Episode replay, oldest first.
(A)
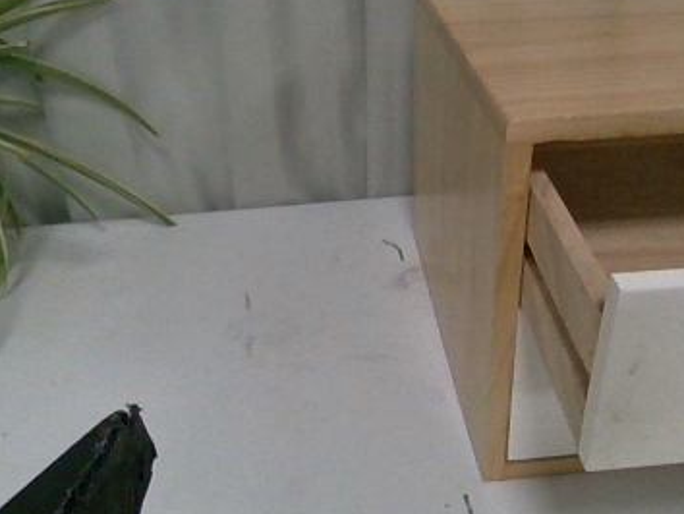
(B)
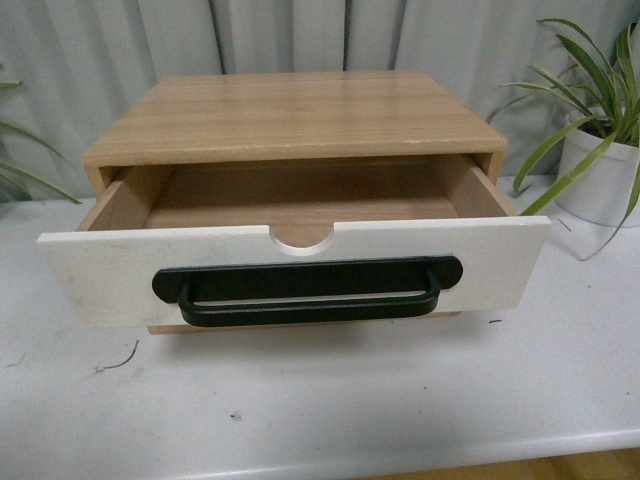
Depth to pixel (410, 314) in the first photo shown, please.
approx. 54.3cm
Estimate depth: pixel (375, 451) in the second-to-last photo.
approx. 43.5cm
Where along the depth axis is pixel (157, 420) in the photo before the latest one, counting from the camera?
approx. 46.3cm
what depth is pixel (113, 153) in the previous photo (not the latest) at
approx. 61.2cm
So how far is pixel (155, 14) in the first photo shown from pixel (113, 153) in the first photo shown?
approx. 11.9cm
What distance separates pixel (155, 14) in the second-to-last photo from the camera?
approx. 55.4cm
